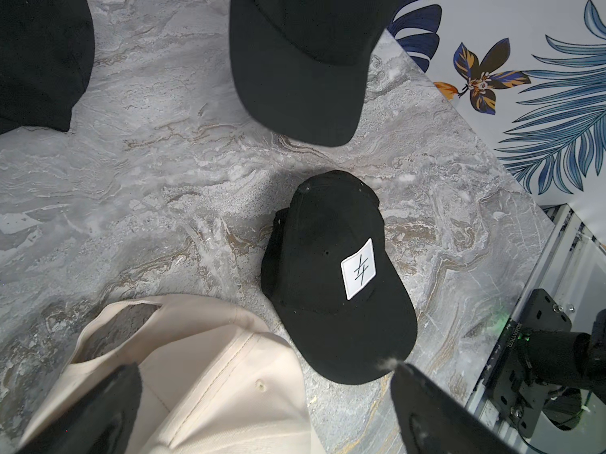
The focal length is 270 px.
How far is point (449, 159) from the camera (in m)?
0.46
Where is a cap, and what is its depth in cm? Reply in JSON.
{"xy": [331, 283], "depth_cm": 27.4}
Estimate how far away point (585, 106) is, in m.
0.43
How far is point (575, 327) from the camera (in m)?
0.43
